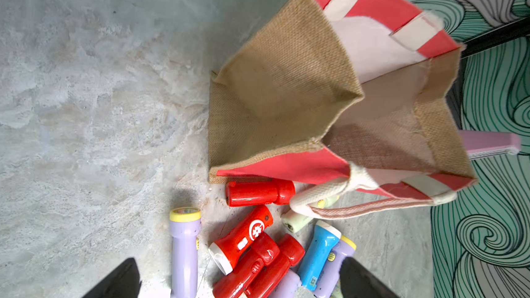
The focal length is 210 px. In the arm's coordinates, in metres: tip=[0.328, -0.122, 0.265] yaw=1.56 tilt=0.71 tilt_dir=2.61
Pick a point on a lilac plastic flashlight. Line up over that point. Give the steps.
Lilac plastic flashlight: at (185, 216)
Where the gripper would land: (174, 202)
Gap right in the image ~ 0.011 m
Gap up in the image ~ -0.015 m
Image right, in the arm's axes = (cos(yaw), sin(yaw)) = (cos(1.56), sin(1.56)) = (0.011, 1.000)
Image up, in the arm's axes = (-sin(yaw), cos(yaw)) = (-1.000, 0.011)
Move = gap right * image right + gap up * image up = 0.011 * (0.011, 1.000) + (-0.015) * (-1.000, 0.011) = (0.015, 0.011) m
New position = tip + move = (0.328, -0.122) + (0.015, 0.011) = (0.343, -0.111) m
Distance to move = sqrt(0.015**2 + 0.011**2) = 0.019 m
Lined up already (within 0.02 m)? 0.019 < 0.02, so yes
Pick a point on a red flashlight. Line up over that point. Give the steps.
Red flashlight: at (264, 251)
Where the gripper would land: (174, 202)
Gap right in the image ~ 0.138 m
Gap up in the image ~ -0.076 m
Image right, in the arm's axes = (cos(yaw), sin(yaw)) = (cos(1.56), sin(1.56)) = (0.011, 1.000)
Image up, in the arm's axes = (-sin(yaw), cos(yaw)) = (-1.000, 0.011)
Move = gap right * image right + gap up * image up = 0.138 * (0.011, 1.000) + (-0.076) * (-1.000, 0.011) = (0.078, 0.137) m
New position = tip + move = (0.328, -0.122) + (0.078, 0.137) = (0.406, 0.015) m
Distance to move = sqrt(0.078**2 + 0.137**2) = 0.158 m
Lined up already (within 0.02 m)? 0.158 >= 0.02, so no
